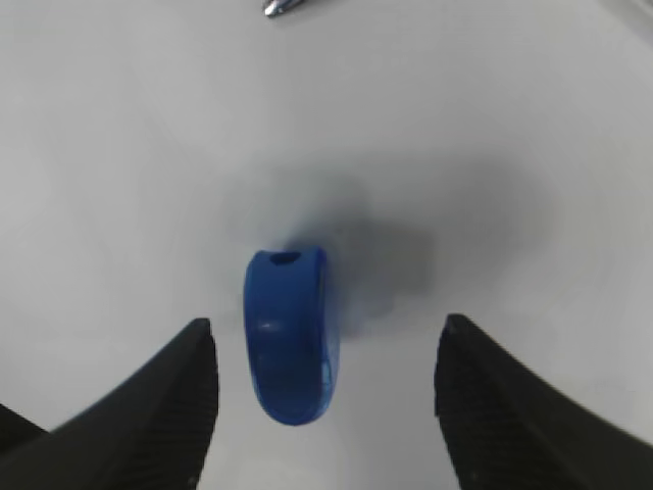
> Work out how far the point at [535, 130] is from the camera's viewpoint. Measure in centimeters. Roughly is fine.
13 cm
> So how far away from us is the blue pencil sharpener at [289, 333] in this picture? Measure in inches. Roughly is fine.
5 in
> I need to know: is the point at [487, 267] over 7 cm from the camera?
Yes
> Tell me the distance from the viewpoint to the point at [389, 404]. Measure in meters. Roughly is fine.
0.16 m
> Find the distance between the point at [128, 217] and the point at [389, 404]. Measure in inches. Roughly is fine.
4 in
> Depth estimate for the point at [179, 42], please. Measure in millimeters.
126 mm
